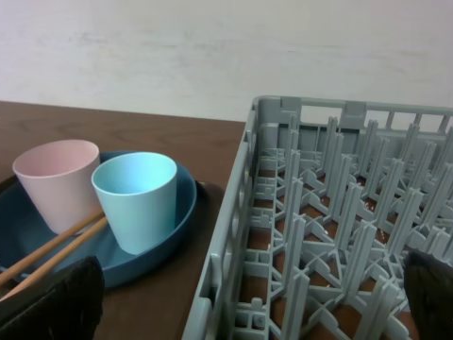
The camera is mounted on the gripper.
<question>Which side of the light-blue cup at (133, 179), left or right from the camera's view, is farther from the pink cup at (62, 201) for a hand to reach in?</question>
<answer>Right.</answer>
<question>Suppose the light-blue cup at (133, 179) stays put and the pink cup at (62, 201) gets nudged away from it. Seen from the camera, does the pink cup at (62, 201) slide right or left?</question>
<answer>Left.</answer>
